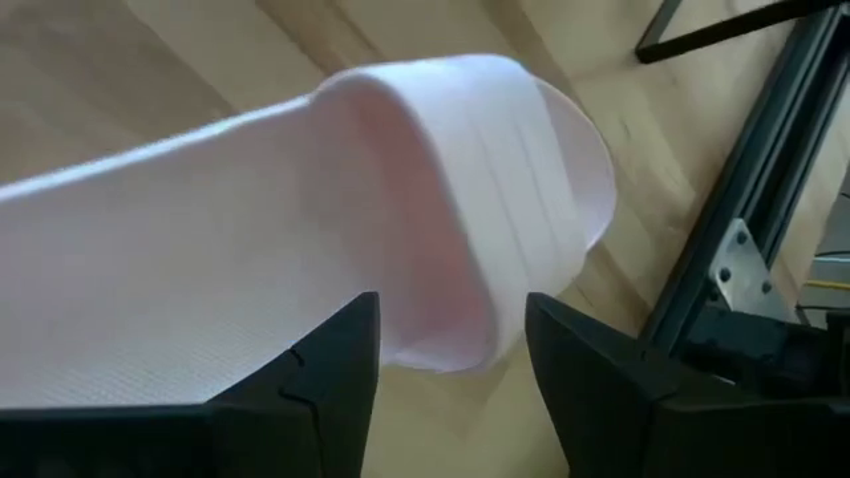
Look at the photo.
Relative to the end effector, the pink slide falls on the left.
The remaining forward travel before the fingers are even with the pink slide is 1.9 cm.
